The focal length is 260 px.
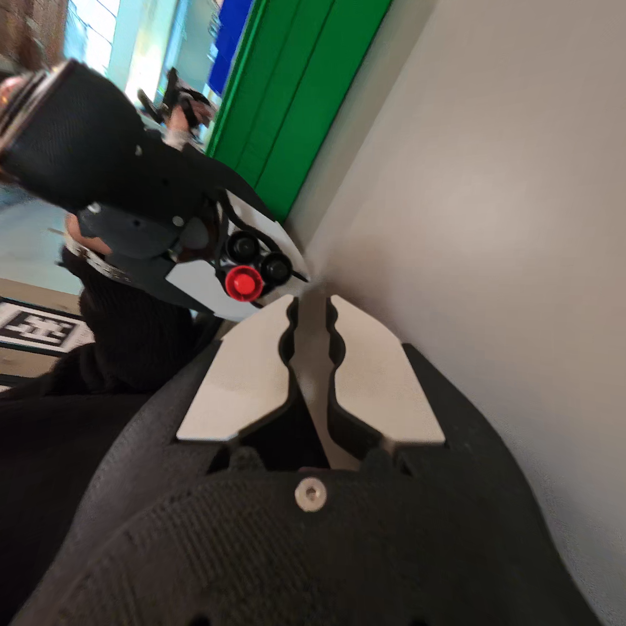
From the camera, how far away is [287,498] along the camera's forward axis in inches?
1.96

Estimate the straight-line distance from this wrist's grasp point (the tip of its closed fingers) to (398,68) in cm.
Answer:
21.6

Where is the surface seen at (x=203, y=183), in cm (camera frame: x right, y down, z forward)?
(-7.0, -8.3, 17.0)

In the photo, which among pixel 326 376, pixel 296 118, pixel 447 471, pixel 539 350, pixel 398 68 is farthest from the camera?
pixel 296 118

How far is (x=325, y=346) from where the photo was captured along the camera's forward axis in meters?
0.198

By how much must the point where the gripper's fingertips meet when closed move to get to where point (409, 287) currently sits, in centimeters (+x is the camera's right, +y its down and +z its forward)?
(5.5, -0.7, 0.2)

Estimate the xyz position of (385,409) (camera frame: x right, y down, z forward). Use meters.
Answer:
(0.020, 0.026, 0.072)

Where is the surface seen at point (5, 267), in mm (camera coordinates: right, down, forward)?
(-3562, -530, 3041)

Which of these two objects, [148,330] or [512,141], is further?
[148,330]

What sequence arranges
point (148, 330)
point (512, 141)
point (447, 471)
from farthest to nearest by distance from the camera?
1. point (148, 330)
2. point (512, 141)
3. point (447, 471)

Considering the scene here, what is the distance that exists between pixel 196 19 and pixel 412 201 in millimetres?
6617

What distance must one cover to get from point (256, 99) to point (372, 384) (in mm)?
291

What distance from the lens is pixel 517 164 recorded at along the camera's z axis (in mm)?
117

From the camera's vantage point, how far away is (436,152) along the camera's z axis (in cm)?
15.8

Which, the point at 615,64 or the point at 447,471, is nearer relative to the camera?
the point at 447,471

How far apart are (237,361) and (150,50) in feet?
21.993

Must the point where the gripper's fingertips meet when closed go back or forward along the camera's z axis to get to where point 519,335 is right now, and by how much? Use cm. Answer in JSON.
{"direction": "back", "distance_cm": 4.6}

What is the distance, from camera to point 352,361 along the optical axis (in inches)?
3.45

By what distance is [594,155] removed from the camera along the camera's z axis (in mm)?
96

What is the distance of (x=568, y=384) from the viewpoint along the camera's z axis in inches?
3.37

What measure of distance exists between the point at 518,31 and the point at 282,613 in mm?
236

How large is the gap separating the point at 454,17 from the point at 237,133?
0.190m

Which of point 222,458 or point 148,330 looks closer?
point 222,458

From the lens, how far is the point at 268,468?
0.791 feet

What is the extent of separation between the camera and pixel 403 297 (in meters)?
0.150

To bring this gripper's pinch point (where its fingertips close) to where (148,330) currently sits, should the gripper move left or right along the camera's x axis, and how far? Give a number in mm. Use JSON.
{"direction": "left", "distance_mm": 190}

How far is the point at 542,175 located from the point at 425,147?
0.260ft
